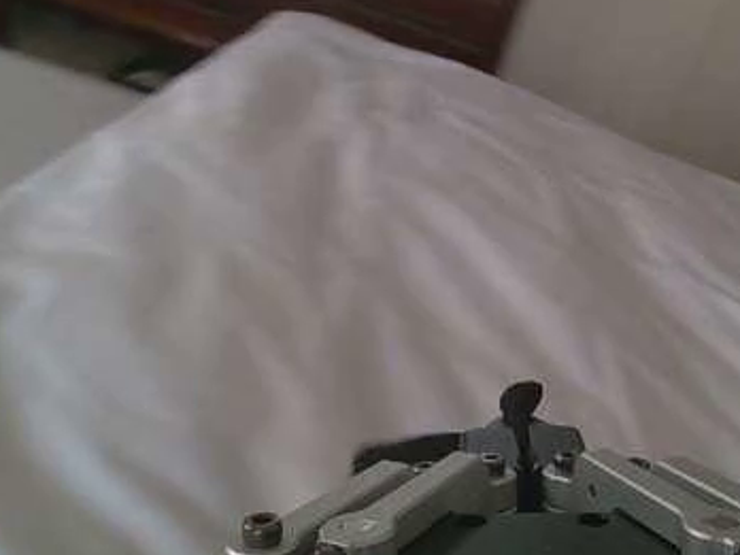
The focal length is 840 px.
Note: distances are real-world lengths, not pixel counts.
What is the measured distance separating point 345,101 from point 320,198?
1.082 feet

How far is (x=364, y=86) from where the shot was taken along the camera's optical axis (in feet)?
3.557

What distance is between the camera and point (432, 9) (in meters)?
2.758

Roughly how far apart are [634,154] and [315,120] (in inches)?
21.67

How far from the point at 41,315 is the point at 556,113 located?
1019 millimetres

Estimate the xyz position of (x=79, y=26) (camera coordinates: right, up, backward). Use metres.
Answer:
(-1.048, 0.914, -3.156)

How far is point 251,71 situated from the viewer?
39.37 inches

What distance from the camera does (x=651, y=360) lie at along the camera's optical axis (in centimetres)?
60.6

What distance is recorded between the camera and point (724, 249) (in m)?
0.888

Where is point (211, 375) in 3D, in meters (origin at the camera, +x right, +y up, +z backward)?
(-0.078, -0.048, -0.431)

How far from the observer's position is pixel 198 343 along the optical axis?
452 millimetres

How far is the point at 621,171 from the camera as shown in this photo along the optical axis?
1.101 meters

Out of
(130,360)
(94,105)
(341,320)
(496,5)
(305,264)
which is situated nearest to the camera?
(130,360)

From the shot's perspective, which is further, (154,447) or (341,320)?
(341,320)

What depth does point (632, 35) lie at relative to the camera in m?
3.196

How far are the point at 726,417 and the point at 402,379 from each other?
24.7 cm

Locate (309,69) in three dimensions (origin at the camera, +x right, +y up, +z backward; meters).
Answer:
(-0.076, 0.267, -1.081)

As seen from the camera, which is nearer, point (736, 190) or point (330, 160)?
point (330, 160)

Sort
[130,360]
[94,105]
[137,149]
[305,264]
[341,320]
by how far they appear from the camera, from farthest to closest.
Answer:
[94,105]
[137,149]
[305,264]
[341,320]
[130,360]

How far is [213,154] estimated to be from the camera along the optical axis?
728mm

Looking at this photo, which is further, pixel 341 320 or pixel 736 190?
pixel 736 190

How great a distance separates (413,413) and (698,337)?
0.337 meters

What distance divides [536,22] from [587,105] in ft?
1.301
